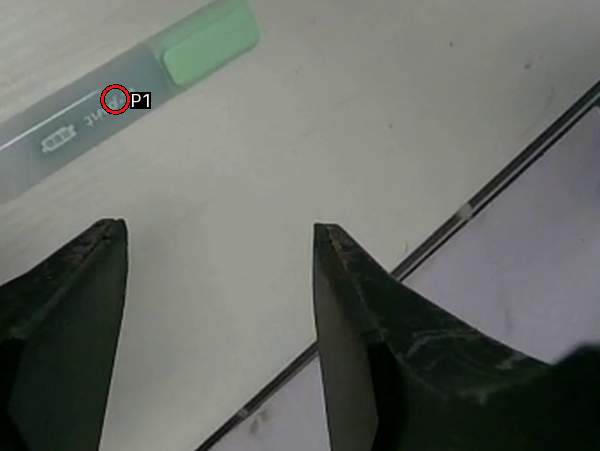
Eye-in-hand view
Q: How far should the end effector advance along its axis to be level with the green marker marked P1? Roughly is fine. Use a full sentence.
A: Counting only the direction the gripper points, the green marker marked P1 is ahead of the jaw tips by 9 cm.
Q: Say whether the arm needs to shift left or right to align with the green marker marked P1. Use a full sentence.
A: The side of the gripper that the green marker marked P1 is on is the left.
